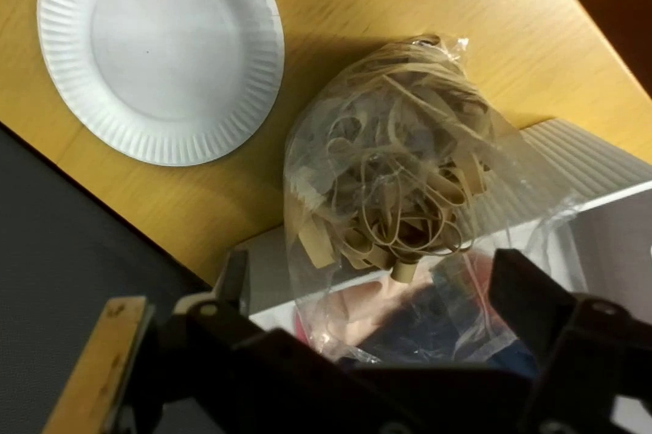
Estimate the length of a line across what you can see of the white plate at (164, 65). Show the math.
Actual span ≈ 21.9 cm
Edge pixels: (54, 83), (279, 83)
Span in the image = 279 − 54 = 225 px
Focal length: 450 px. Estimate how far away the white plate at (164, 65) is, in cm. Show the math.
Distance = focal length × actual span ÷ span in the image = 450 × 21.9 ÷ 225 = 43.8 cm
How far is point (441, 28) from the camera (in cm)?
37.8
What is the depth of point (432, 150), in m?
0.26
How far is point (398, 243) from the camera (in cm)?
27.9
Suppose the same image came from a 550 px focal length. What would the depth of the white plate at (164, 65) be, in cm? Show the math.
Distance = focal length × actual span ÷ span in the image = 550 × 21.9 ÷ 225 = 53.5 cm
